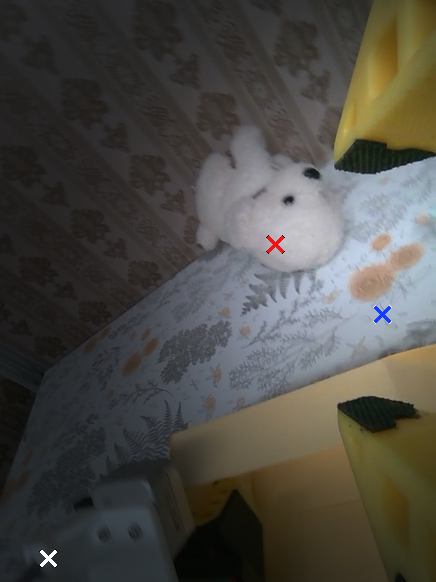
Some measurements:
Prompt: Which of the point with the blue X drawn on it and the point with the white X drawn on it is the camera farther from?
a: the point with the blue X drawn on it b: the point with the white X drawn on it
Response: a

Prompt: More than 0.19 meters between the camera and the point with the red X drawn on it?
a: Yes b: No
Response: a

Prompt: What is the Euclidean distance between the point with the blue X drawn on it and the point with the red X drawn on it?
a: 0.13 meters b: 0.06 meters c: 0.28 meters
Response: a

